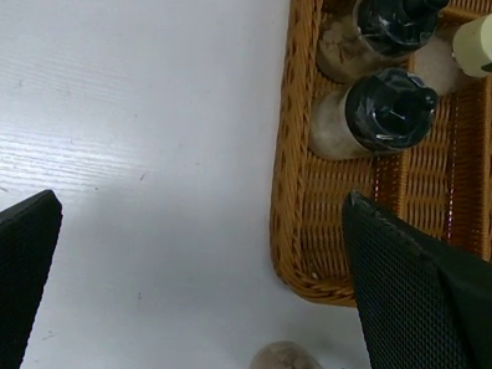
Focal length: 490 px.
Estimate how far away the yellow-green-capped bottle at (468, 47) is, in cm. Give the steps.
Actual span ≈ 4.9 cm
Edges: (460, 26), (481, 79)
Apparent span = sqrt((481 - 460)^2 + (79 - 26)^2) = 57 px
Distance from the camera = focal length * actual span / apparent span = 490 * 4.9 / 57 = 42.1 cm
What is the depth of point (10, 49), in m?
0.414
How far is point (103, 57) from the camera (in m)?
0.431
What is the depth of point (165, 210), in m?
0.430
